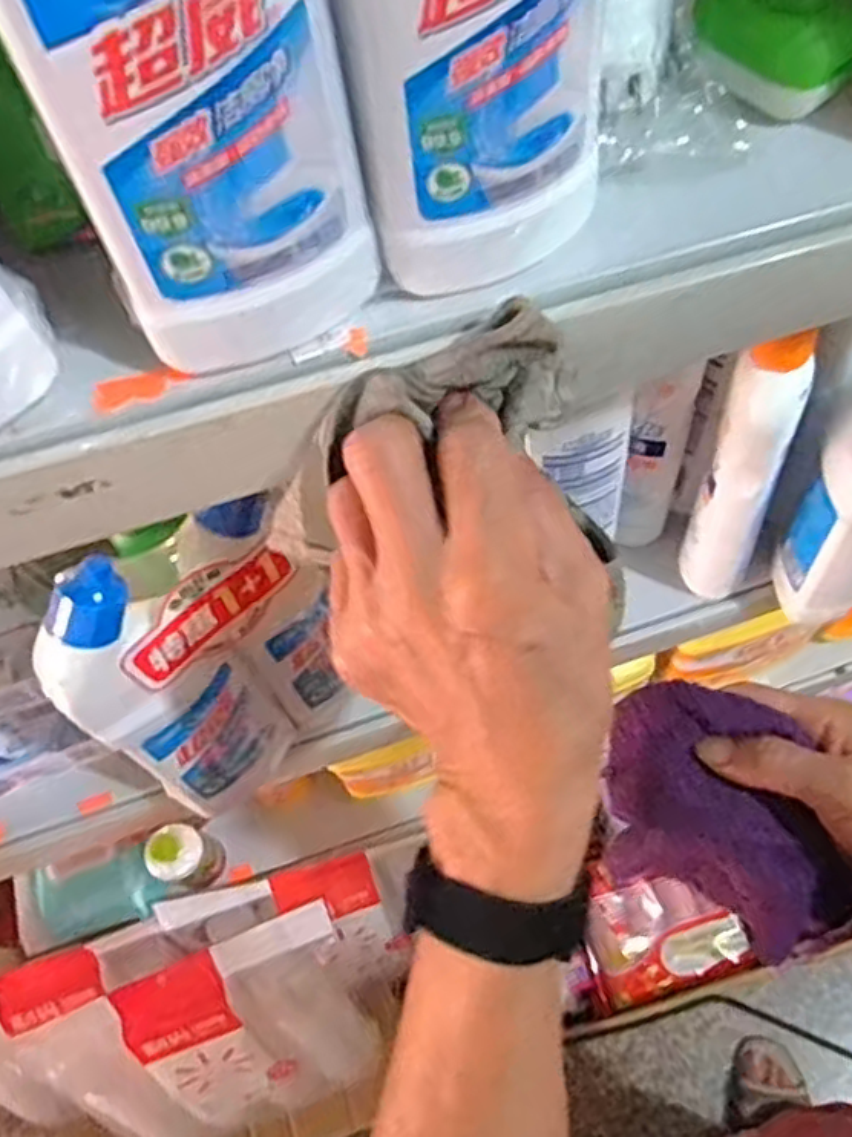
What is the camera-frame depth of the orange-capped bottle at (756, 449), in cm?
56.3
